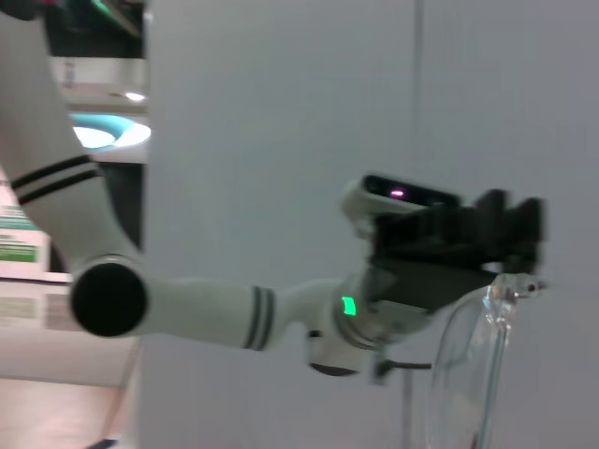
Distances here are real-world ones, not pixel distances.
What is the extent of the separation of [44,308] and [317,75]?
5038 mm

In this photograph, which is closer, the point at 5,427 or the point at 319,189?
the point at 319,189

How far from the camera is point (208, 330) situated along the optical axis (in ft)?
1.721

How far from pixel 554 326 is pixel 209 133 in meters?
0.543

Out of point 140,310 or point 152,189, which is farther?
point 152,189

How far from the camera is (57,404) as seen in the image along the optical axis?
3.087 meters

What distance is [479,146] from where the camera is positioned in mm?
769

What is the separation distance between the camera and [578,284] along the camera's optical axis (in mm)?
745

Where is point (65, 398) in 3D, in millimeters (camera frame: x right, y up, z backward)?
(-1340, -958, -3185)

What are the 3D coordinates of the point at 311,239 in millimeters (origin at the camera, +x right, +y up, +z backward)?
(8, -19, -798)

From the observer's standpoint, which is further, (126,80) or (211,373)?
(126,80)

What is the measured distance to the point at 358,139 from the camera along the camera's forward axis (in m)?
0.794

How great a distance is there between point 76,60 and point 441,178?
16.842ft

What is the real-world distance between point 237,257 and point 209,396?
0.658 feet

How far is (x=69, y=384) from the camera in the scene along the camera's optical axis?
3392 millimetres

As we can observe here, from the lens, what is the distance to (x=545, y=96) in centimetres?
75.7

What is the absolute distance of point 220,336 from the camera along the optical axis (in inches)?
20.88

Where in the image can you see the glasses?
(469, 365)
